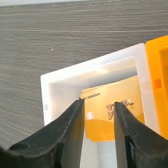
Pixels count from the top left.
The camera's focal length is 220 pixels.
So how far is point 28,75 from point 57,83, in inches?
6.2 in

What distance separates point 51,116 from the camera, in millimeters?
230 mm

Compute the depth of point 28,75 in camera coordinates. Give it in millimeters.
380 mm

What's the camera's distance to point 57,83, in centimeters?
23.7 cm

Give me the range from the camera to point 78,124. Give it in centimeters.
12.0 cm

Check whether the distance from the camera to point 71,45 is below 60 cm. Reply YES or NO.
YES

